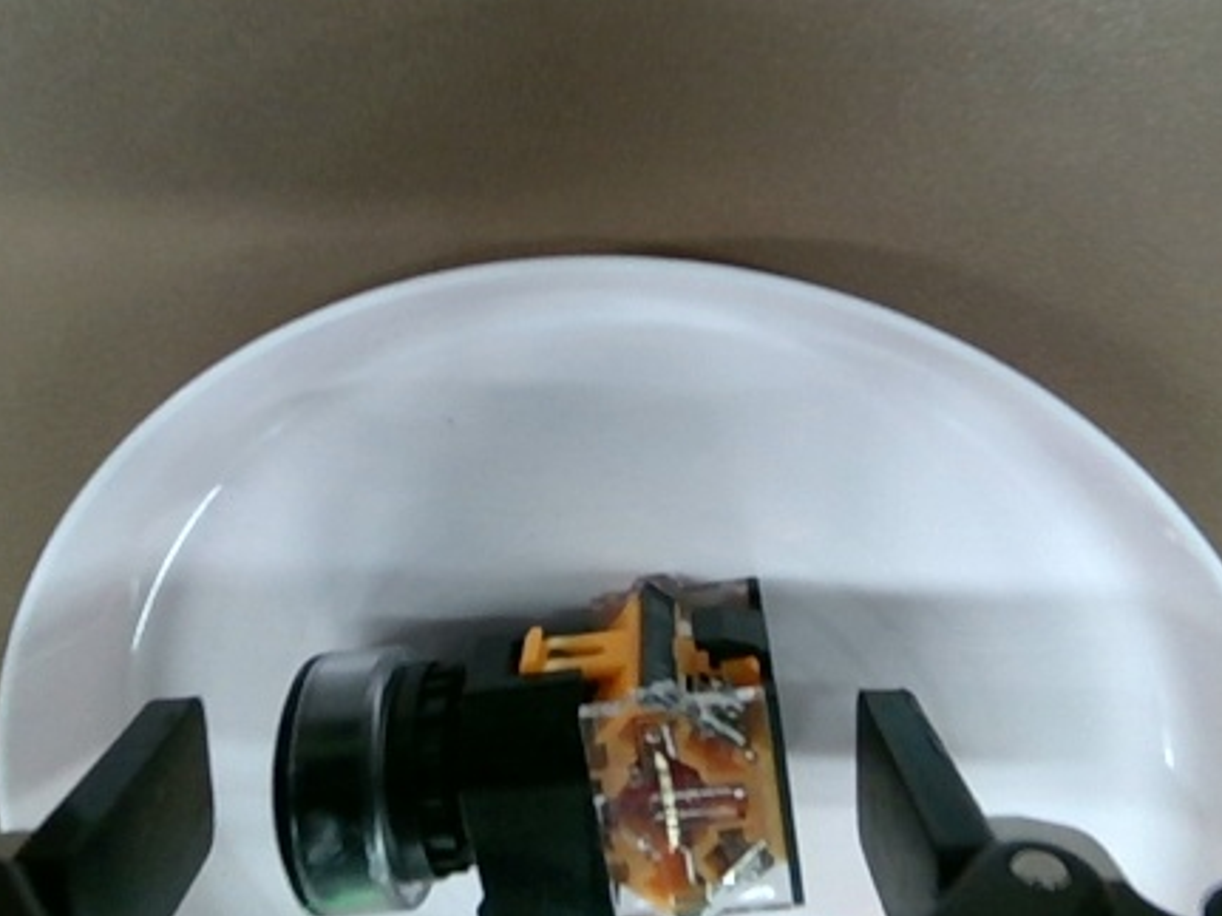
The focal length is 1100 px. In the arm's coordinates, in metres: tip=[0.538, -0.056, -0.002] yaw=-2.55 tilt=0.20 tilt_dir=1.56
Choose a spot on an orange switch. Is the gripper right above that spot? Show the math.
Orange switch: at (540, 781)
Spot straight below the gripper: (532, 712)
Offset right in the picture ≈ 0.006 m
Offset up in the picture ≈ 0.011 m (as if seen from straight overhead; perspective puts the point's pixel below the landing spot)
Picture right, in the arm's axes = (cos(yaw), sin(yaw)) = (cos(-2.55), sin(-2.55)) = (-0.830, -0.558)
Picture up, in the arm's axes = (-sin(yaw), cos(yaw)) = (0.558, -0.830)
Move = offset right · picture right + offset up · picture up = 0.006 · (-0.830, -0.558) + 0.011 · (0.558, -0.830) = (0.001, -0.012) m
Target = tip + move = (0.538, -0.056) + (0.001, -0.012) = (0.539, -0.068) m
Length of the move = √(0.001² + (-0.012)²) = 0.012 m
Lined up (within 0.02 m)? 0.012 < 0.02, so yes
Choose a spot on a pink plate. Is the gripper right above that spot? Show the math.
Pink plate: at (656, 324)
Spot straight below the gripper: (532, 712)
Offset right in the picture ≈ 0.019 m
Offset up in the picture ≈ 0.062 m
Picture right, in the arm's axes = (cos(yaw), sin(yaw)) = (cos(-2.55), sin(-2.55)) = (-0.830, -0.558)
Picture up, in the arm's axes = (-sin(yaw), cos(yaw)) = (0.558, -0.830)
Move = offset right · picture right + offset up · picture up = 0.019 · (-0.830, -0.558) + 0.062 · (0.558, -0.830) = (0.019, -0.062) m
Target = tip + move = (0.538, -0.056) + (0.019, -0.062) = (0.557, -0.118) m
Length of the move = √(0.019² + (-0.062)²) = 0.065 m
Lined up (within 0.02 m)? 0.065 ≥ 0.02, so no
